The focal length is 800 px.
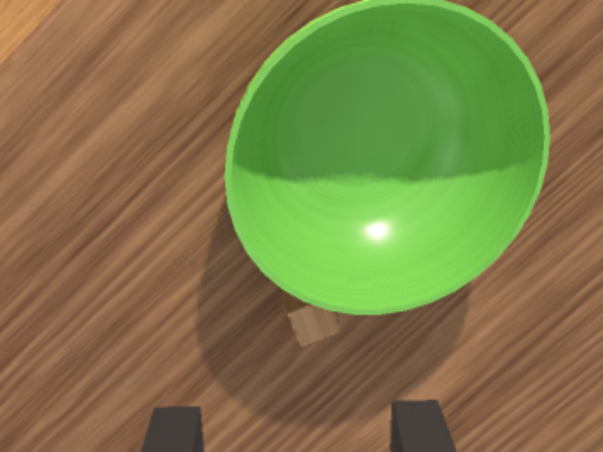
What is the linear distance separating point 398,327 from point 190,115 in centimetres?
18.8

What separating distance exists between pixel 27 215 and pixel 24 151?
0.04 meters

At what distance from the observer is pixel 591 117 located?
0.47 meters

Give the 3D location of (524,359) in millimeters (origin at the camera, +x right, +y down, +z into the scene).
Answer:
(147, 89, 532)

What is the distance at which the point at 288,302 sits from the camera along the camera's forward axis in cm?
46.1

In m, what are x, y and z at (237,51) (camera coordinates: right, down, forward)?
(-0.032, -0.089, 0.410)

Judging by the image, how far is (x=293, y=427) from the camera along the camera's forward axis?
51.7 centimetres

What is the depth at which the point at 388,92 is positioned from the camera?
0.43 metres

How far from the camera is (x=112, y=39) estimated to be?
1.295 ft

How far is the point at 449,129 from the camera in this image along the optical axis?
1.442 ft

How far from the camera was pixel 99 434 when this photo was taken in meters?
0.49

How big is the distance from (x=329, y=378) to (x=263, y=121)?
0.18 m

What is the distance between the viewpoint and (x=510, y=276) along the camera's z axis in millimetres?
502

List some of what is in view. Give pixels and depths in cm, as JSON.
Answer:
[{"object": "bowl", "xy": [387, 154], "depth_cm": 44.6}, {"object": "block", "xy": [309, 320], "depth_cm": 45.6}]
